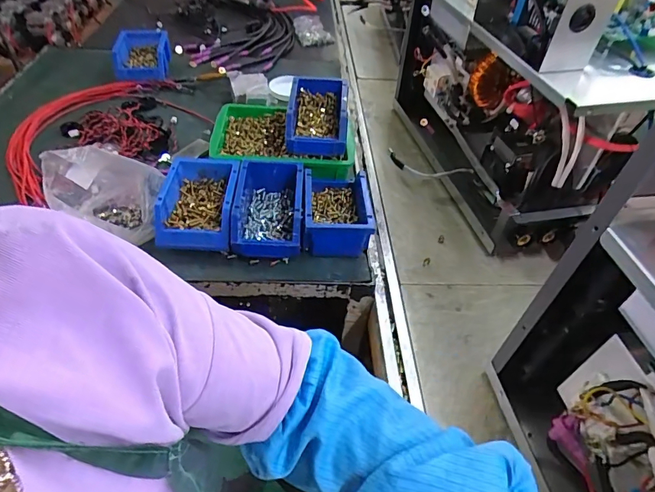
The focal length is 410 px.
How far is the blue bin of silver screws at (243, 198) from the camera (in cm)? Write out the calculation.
Endpoints: (266, 162), (266, 258)
Actual span ≈ 15.5 cm
Span in pixels = 258 − 162 = 96 px
Distance = focal length × actual span ÷ span in pixels = 410 × 15.5 ÷ 96 = 66.2 cm
